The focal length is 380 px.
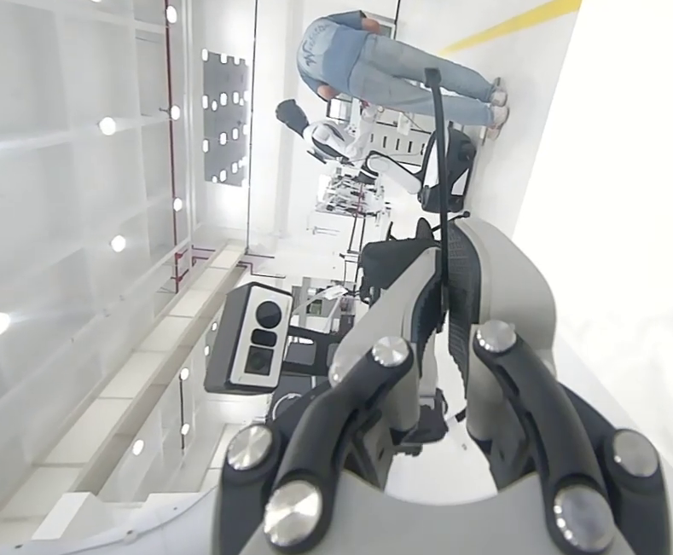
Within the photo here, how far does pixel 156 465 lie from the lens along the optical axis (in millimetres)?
6567

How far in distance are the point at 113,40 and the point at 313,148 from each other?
4.175m

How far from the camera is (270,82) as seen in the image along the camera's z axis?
22.072ft

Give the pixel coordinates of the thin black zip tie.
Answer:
[440,143]

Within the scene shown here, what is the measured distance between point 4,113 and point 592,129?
5.611m

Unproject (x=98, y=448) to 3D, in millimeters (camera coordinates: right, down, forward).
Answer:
(-2555, 1921, 5514)

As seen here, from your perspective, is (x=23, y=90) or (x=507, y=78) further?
(x=23, y=90)

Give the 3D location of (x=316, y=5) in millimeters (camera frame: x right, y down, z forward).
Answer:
(-287, -4517, 6254)

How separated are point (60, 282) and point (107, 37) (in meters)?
3.040

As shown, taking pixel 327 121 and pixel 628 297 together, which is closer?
pixel 628 297

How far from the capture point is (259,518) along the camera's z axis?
7.1 cm

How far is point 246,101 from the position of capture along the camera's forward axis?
687.2 cm

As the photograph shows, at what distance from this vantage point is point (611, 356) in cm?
30.8

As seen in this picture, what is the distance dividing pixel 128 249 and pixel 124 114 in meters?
1.855

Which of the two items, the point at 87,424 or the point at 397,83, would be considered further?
the point at 87,424

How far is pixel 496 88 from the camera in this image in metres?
2.254

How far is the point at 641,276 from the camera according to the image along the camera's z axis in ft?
0.904

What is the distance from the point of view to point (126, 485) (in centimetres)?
598.6
